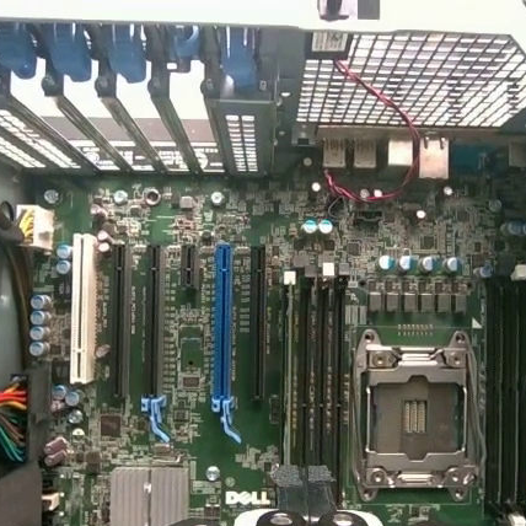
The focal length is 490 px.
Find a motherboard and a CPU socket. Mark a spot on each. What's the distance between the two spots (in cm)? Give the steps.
Motherboard: at (239, 331), depth ~ 29.3 cm
CPU socket: at (417, 436), depth ~ 29.1 cm
Difference across the image ~ 12.5 cm
Depth difference = 29.3 - 29.1 = 0.2 cm
Straight-line distance = sqrt(difference across the image**2 + depth difference**2) = sqrt(12.5**2 + 0.2**2) = 12.5 cm
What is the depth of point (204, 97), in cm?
18.7
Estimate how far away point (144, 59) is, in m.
0.177
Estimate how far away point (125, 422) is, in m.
0.289
